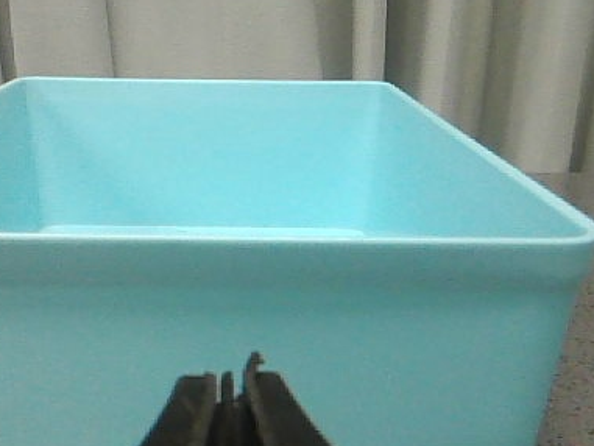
* **Euclidean the spot at 541,166–the blue box at 162,376:** 587 millimeters
* **Euclidean the spot at 248,220–the spot at 321,387:** 308 millimeters
* **Euclidean the spot at 117,348–the spot at 401,170:** 252 millimeters
* **Euclidean the spot at 86,279–the spot at 491,10:** 605 millimeters
* **farther object (the spot at 248,220 | the spot at 117,348):** the spot at 248,220
* **camera-to-spot at 401,170 distance:** 427 millimeters
